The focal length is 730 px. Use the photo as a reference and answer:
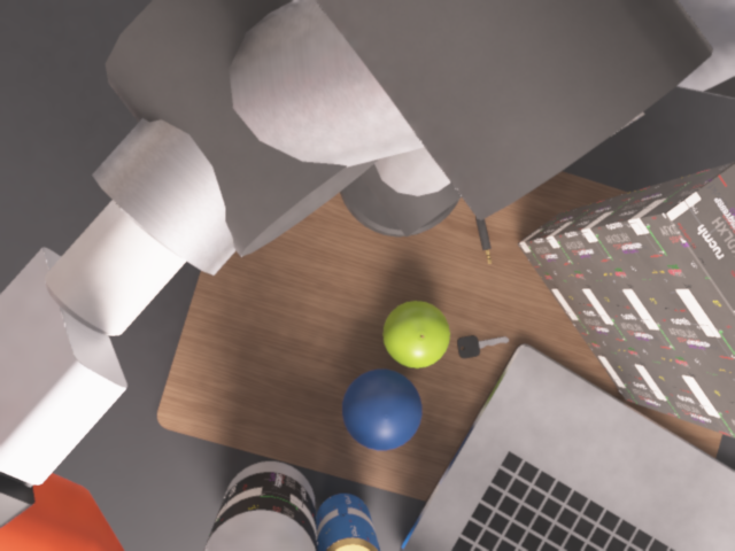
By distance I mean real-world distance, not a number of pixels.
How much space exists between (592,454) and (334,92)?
0.57 meters

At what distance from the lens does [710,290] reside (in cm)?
43.8

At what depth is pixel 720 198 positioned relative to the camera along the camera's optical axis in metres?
0.43

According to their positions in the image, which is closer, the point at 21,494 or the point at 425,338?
the point at 21,494

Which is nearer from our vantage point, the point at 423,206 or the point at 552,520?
the point at 423,206

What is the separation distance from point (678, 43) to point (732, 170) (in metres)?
0.26

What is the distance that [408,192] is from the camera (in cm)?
56.2

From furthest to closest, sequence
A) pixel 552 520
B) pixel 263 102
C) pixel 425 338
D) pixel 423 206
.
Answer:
pixel 552 520
pixel 425 338
pixel 423 206
pixel 263 102

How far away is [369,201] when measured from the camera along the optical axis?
2.228ft

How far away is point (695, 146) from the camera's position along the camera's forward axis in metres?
0.74

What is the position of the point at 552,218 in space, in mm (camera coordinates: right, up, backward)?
(183, 56, -723)

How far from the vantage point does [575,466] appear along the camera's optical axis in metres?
0.71

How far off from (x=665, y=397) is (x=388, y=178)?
30.8 centimetres

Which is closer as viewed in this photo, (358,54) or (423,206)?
(358,54)

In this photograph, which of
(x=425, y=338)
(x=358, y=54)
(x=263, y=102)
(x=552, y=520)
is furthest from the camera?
(x=552, y=520)

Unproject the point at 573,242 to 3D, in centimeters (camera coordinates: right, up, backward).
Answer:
(16.5, 2.6, -58.7)

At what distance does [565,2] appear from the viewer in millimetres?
201

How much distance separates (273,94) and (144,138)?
0.227ft

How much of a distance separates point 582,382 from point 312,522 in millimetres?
297

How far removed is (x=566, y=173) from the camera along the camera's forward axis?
2.400 feet

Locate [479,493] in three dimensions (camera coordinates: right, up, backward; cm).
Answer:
(10.8, -21.0, -70.7)

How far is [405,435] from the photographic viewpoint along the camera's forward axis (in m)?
0.65

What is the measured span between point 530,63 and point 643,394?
1.766 feet
